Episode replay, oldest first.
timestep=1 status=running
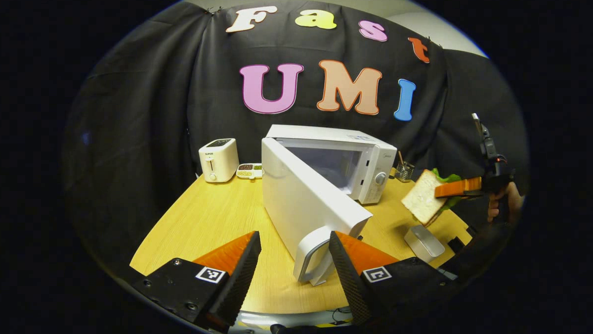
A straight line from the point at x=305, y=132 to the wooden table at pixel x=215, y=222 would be 42 cm long.
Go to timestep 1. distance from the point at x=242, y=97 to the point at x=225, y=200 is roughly 55 cm
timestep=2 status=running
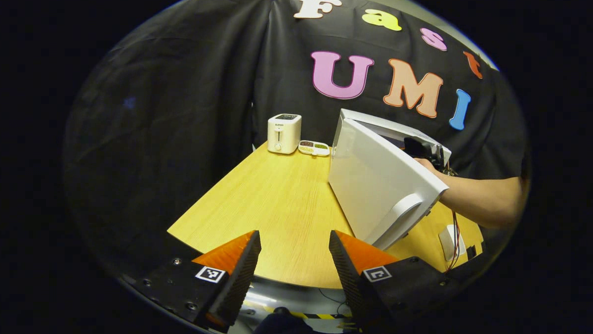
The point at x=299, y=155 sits 70 cm from the camera.
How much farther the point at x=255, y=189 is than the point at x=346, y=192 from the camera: 6 cm.
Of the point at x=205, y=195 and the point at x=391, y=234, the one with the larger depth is the point at x=205, y=195.
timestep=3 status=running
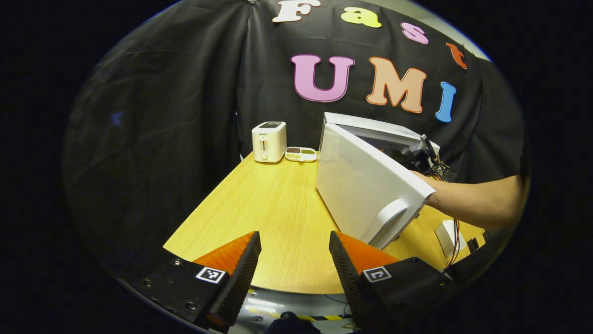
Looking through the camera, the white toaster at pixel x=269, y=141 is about 62 cm away.
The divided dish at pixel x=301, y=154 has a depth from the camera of 76 cm.
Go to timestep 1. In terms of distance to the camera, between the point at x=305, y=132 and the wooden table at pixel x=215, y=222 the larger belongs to the point at x=305, y=132.
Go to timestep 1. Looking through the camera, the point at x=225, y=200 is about 49 cm away.
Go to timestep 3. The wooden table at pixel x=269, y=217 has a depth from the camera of 38 cm.
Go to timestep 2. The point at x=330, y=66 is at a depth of 63 cm.
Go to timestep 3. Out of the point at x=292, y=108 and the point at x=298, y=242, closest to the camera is the point at x=298, y=242.
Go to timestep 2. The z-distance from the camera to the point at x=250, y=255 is 10 cm.
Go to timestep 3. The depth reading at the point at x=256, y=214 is 39 cm.
